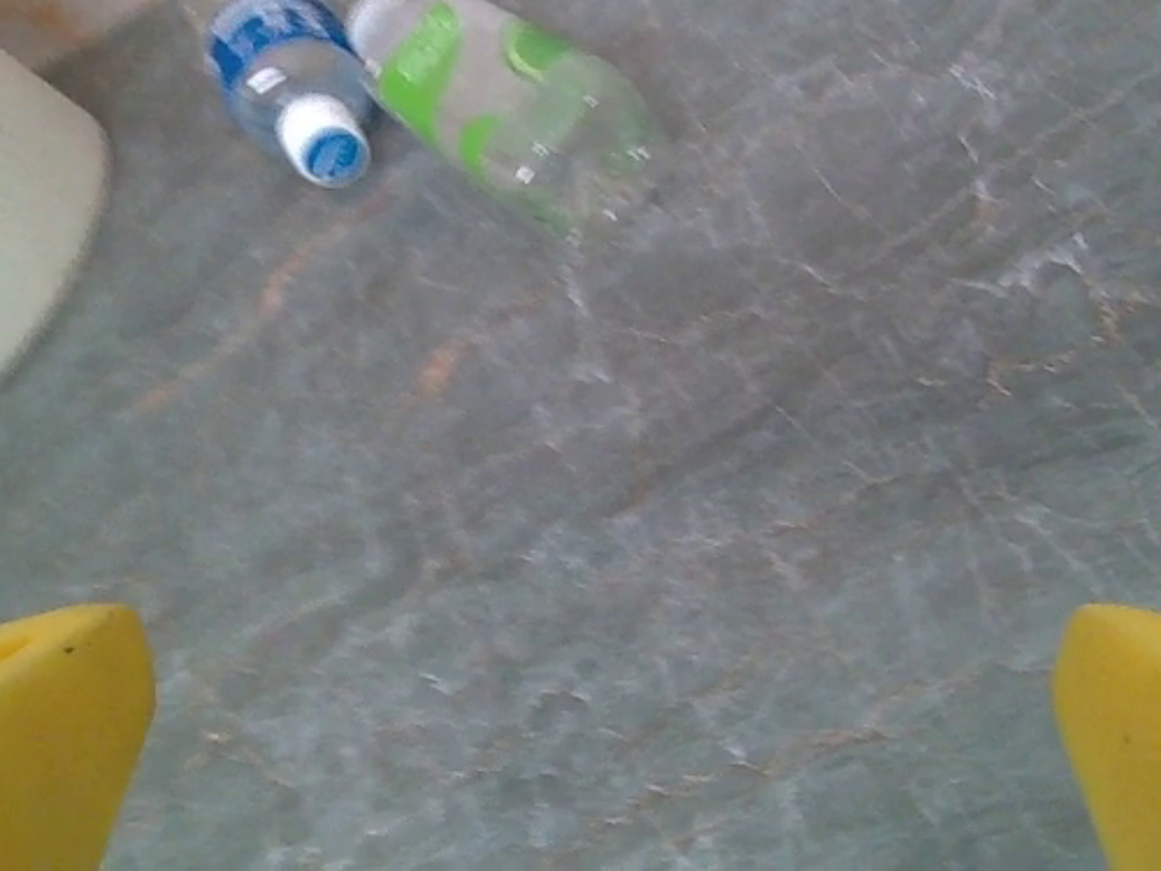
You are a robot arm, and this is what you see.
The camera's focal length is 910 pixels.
In terms of width, is the bottle @ <525, 110> larger than 0.97 inches? Return a boolean.
true
The location of the green label @ <421, 63>: how do I move the blue label @ <256, 22> there, using the camera's left/right, up/down and forward/back? (in inches) No need to be exact.
right by 3 inches, down by 1 inch, back by 3 inches
Measured against the bottle @ <525, 110>, does the blue label @ <256, 22> sit left or right in the frame?
left
